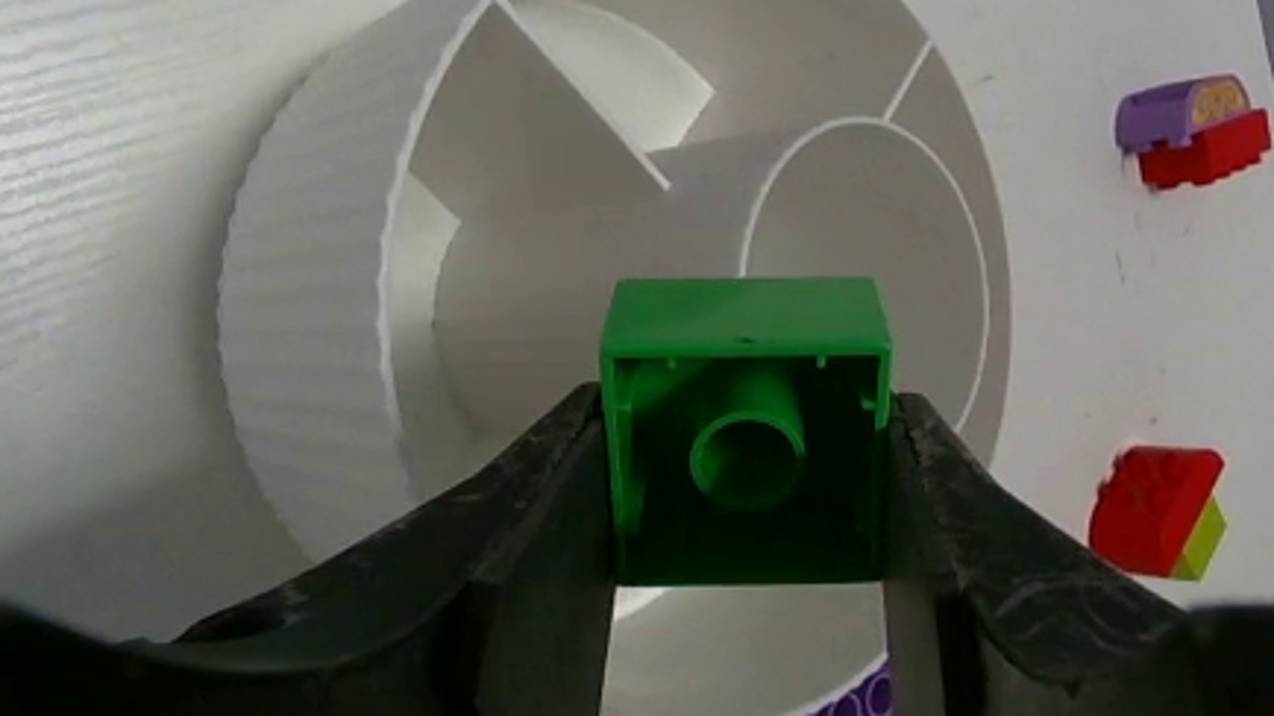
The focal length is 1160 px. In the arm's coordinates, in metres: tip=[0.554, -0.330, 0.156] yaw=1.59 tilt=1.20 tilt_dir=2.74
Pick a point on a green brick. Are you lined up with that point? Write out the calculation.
Green brick: pixel (744, 341)
Going straight down, the gripper lands at: (752, 416)
Error right in the picture ≈ -0.016 m
Error up in the picture ≈ 0.008 m
Picture right, in the arm's axes = (cos(yaw), sin(yaw)) = (cos(1.59), sin(1.59)) = (-0.019, 1.000)
Picture up, in the arm's axes = (-sin(yaw), cos(yaw)) = (-1.000, -0.019)
Move = error right × picture right + error up × picture up = -0.016 × (-0.019, 1.000) + 0.008 × (-1.000, -0.019) = (-0.008, -0.016) m
Target = tip + move = (0.554, -0.330) + (-0.008, -0.016) = (0.546, -0.346) m
Length of the move = √((-0.008)² + (-0.016)²) = 0.018 m
Lined up (within 0.02 m)? 0.018 < 0.02, so yes
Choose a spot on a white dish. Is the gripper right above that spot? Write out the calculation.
White dish: pixel (318, 277)
Going straight down, the gripper lands at: (752, 416)
Error right in the picture ≈ -0.033 m
Error up in the picture ≈ 0.021 m
Picture right, in the arm's axes = (cos(yaw), sin(yaw)) = (cos(1.59), sin(1.59)) = (-0.019, 1.000)
Picture up, in the arm's axes = (-sin(yaw), cos(yaw)) = (-1.000, -0.019)
Move = error right × picture right + error up × picture up = -0.033 × (-0.019, 1.000) + 0.021 × (-1.000, -0.019) = (-0.020, -0.033) m
Target = tip + move = (0.554, -0.330) + (-0.020, -0.033) = (0.534, -0.363) m
Length of the move = √((-0.020)² + (-0.033)²) = 0.039 m
Lined up (within 0.02 m)? 0.039 ≥ 0.02, so no
